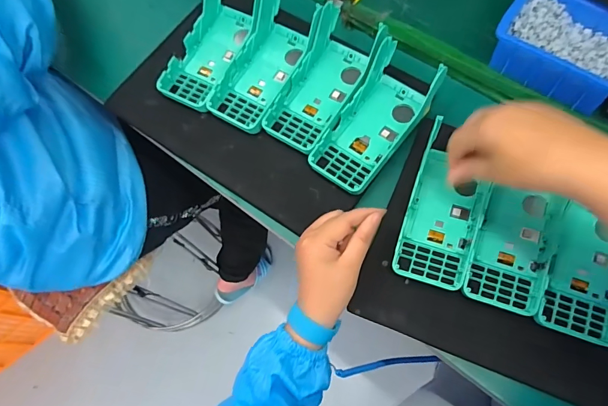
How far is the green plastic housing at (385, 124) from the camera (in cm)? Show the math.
Endpoints: (442, 65), (358, 195)
Physical size: about 17.5 cm
Size in the image = sqrt((442 - 358)^2 + (195 - 65)^2) = 155 px
Focal length: about 390 px
Depth = focal length * physical size / size in the image = 390 * 17.5 / 155 = 44.0 cm
